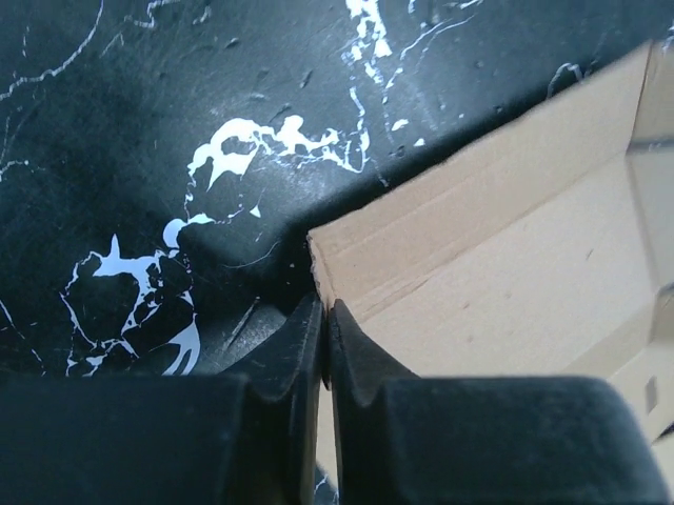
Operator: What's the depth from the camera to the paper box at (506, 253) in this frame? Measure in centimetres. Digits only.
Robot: 19.6
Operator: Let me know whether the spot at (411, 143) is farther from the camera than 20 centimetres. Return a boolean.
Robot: False
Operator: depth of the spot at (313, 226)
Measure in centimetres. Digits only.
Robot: 15.7
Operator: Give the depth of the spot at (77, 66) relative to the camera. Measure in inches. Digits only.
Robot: 4.6
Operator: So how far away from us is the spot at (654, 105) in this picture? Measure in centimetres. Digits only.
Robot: 20.0
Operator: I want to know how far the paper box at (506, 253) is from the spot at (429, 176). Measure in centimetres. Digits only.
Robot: 6.3
